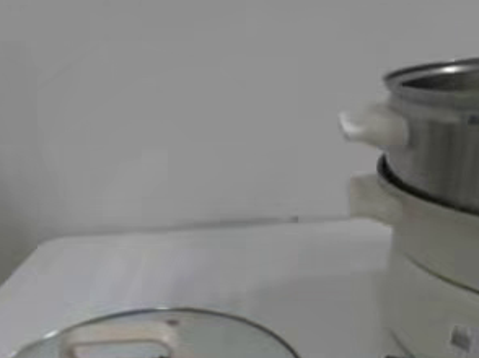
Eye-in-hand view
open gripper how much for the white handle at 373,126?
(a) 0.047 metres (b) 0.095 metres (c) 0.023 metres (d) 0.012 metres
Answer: a
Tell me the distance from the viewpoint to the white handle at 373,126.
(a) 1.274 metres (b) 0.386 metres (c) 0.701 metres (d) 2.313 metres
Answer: b
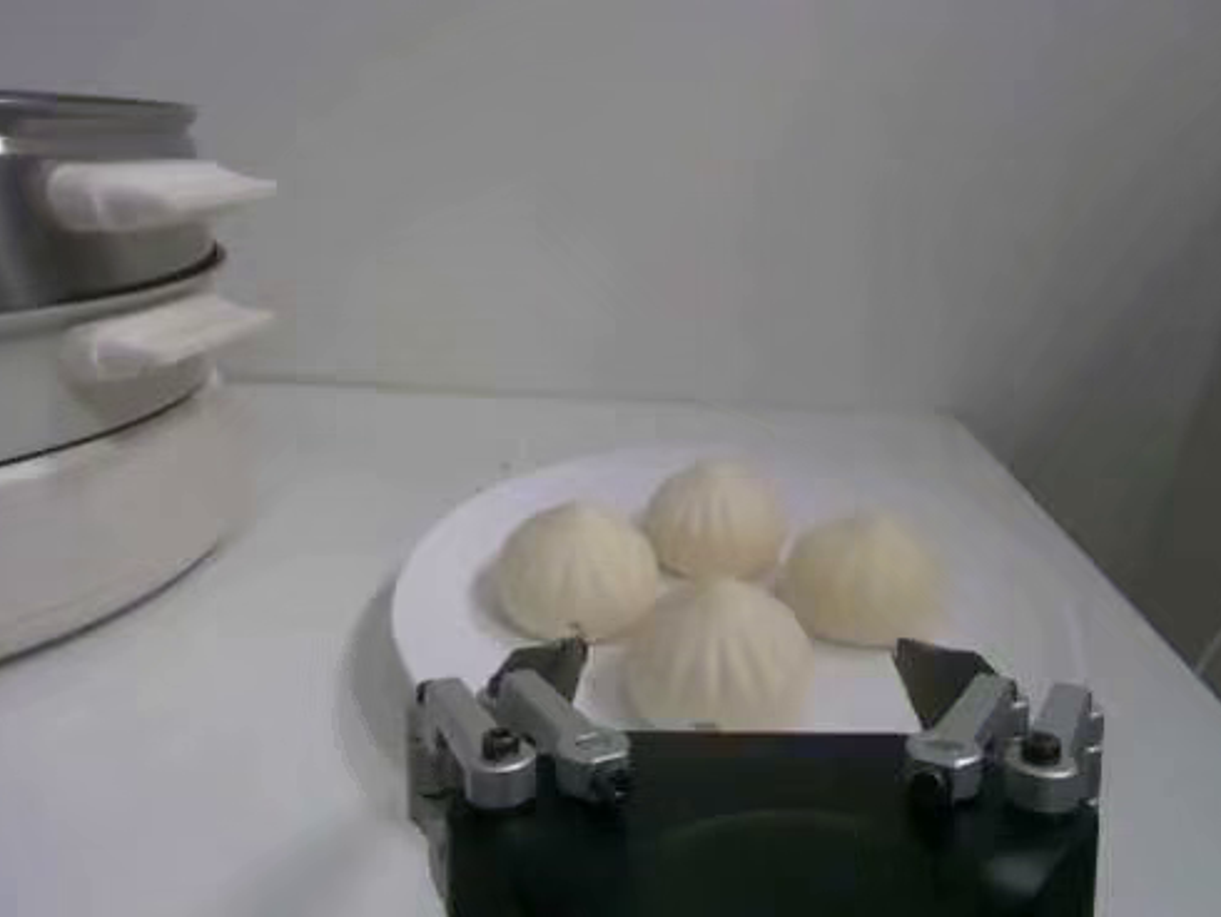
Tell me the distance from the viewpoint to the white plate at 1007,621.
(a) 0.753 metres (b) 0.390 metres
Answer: b
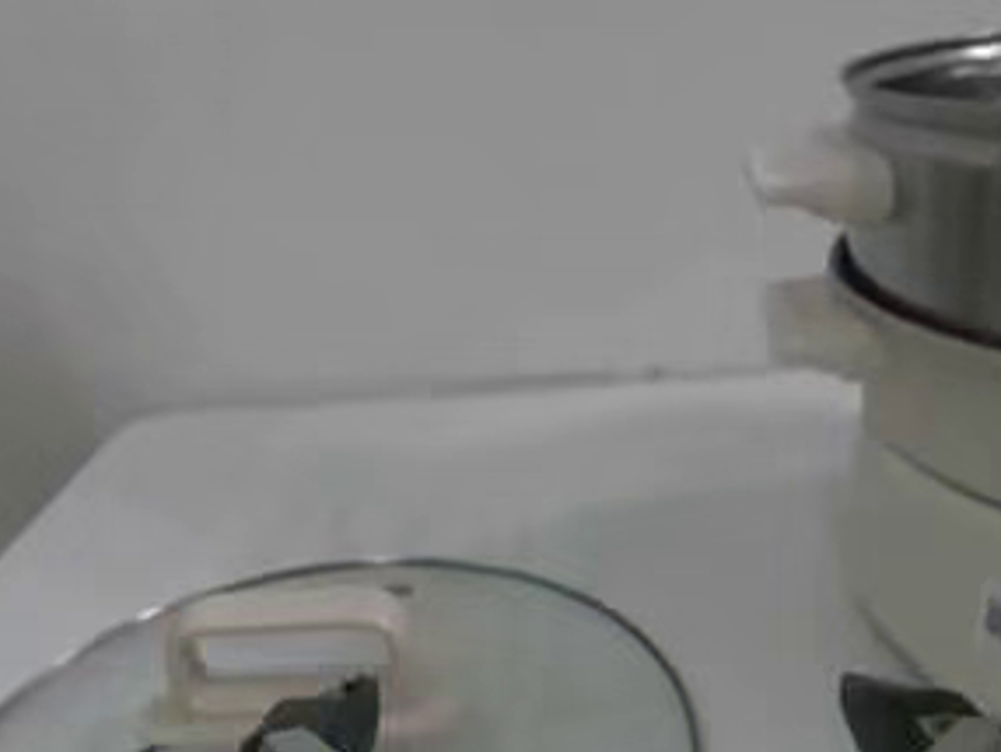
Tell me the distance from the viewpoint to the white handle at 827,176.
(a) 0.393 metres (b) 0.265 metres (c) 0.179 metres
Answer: a
